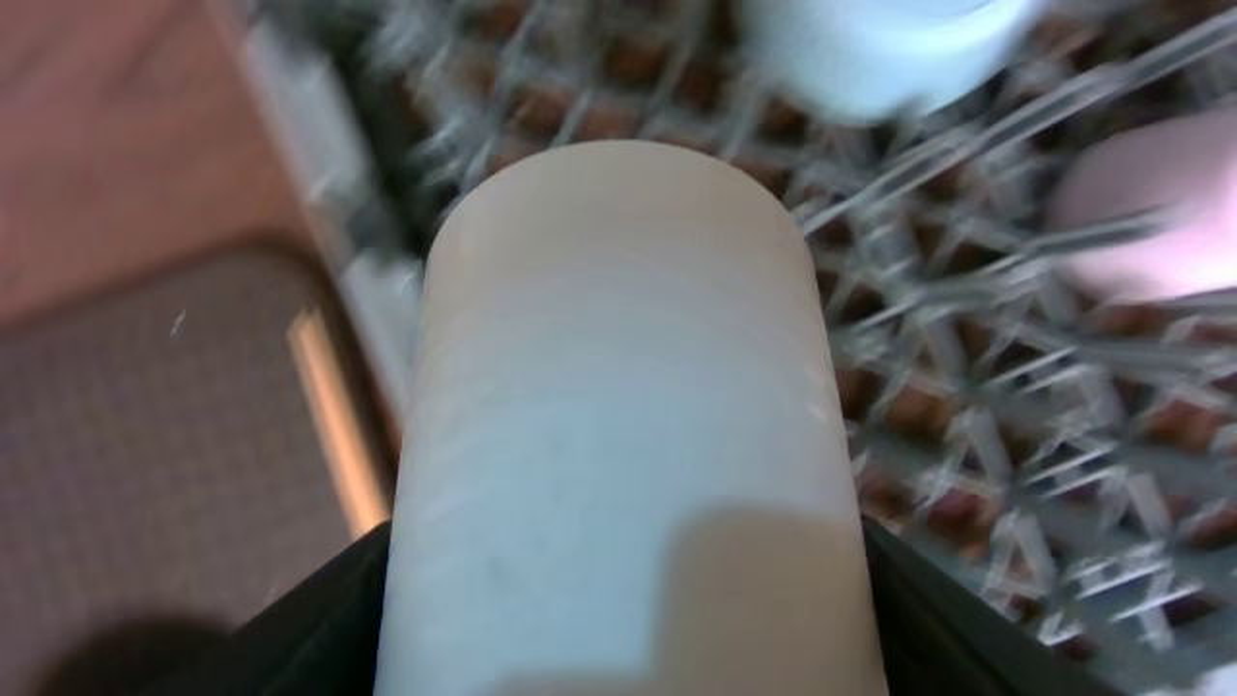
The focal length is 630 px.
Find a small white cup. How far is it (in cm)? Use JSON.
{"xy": [619, 426], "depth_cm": 7.1}
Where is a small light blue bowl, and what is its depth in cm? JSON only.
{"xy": [880, 41], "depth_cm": 22.2}
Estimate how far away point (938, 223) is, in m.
0.297
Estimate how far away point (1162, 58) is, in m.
0.241
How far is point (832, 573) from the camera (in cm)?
7.3
